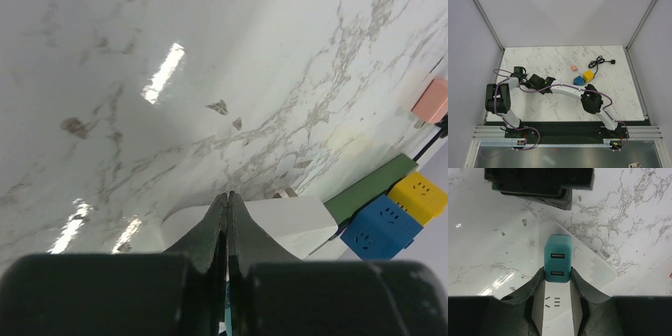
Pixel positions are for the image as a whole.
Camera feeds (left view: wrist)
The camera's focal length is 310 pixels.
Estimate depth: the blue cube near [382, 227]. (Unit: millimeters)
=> ~342 mm.
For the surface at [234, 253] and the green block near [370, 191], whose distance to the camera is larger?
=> The green block near [370, 191].
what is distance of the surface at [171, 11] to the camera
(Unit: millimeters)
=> ~97 mm.
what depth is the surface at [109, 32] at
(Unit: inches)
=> ~3.5 in.
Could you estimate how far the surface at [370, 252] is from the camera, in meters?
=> ~0.357 m.
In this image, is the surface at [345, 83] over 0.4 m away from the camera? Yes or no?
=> No.
